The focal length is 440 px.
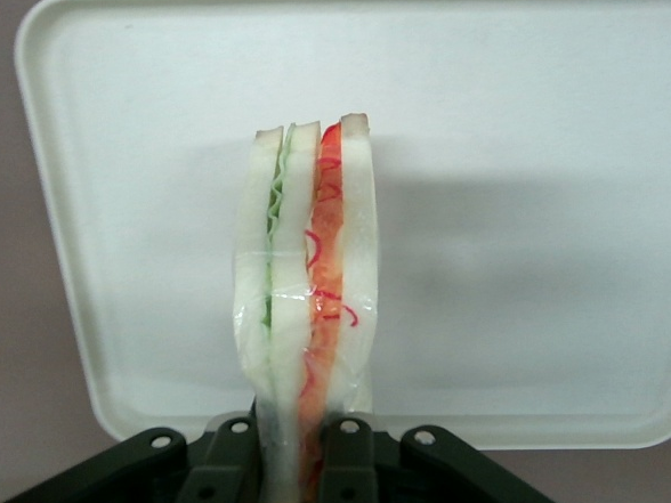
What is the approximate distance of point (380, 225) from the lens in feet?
0.818

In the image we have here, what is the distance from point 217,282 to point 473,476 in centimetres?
19.8

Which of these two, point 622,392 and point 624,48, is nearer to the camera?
point 624,48

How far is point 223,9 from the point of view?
0.218 metres

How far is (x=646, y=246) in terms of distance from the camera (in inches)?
9.83

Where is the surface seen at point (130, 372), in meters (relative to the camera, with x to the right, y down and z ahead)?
(-0.132, 0.078, 0.285)

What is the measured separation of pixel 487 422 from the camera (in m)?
0.290

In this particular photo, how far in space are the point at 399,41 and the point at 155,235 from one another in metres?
0.170

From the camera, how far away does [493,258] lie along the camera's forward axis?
0.834 ft

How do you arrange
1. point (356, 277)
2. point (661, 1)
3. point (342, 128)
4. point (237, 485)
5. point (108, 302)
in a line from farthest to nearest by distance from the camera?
1. point (108, 302)
2. point (661, 1)
3. point (342, 128)
4. point (356, 277)
5. point (237, 485)

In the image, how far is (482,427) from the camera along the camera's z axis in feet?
0.954

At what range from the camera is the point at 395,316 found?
0.876ft

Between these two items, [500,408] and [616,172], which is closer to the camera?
[616,172]

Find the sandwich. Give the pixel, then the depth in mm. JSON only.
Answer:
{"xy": [308, 315], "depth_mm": 128}

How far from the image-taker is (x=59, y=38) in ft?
0.730

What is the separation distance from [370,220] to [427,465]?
0.072 m

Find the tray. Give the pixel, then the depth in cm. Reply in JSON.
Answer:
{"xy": [517, 200], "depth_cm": 24.3}

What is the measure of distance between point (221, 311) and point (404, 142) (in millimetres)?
146

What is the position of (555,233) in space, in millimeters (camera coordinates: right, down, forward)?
(124, -10, 249)
